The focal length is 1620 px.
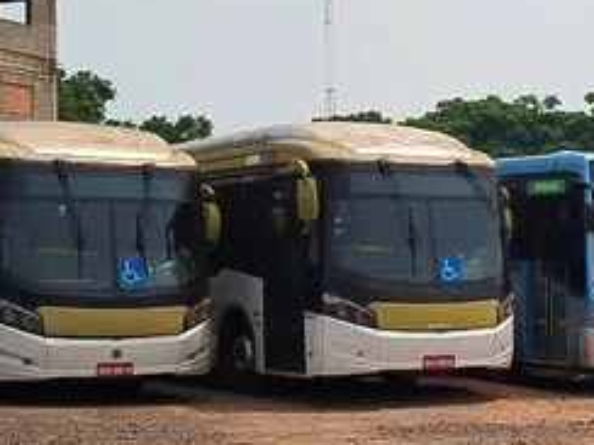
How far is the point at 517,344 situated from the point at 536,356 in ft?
1.52

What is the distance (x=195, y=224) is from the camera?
1751 centimetres

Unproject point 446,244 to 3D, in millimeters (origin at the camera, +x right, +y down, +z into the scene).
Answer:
(1555, 226, 16850)

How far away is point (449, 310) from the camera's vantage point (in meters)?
16.6

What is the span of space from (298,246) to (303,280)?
370mm

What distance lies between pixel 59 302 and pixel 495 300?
446 centimetres

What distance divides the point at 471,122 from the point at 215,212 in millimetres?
52961

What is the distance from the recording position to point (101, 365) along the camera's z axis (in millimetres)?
16610

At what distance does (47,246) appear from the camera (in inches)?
660

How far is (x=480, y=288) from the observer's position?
55.5 ft

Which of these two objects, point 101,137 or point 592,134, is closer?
point 101,137

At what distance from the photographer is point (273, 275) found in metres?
17.3

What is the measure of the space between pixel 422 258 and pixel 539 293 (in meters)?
2.32

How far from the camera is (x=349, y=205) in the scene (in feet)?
54.3

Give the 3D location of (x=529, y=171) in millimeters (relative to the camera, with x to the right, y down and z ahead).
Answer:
(2693, -598, 18746)

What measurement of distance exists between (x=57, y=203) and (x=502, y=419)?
16.7 feet

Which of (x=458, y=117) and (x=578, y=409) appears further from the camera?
(x=458, y=117)

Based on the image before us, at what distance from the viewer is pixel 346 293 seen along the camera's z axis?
16.3 m

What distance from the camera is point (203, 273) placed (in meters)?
17.4

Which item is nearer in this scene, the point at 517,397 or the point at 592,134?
the point at 517,397

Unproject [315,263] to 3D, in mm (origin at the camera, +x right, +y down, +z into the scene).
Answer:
(188, 420, 16509)
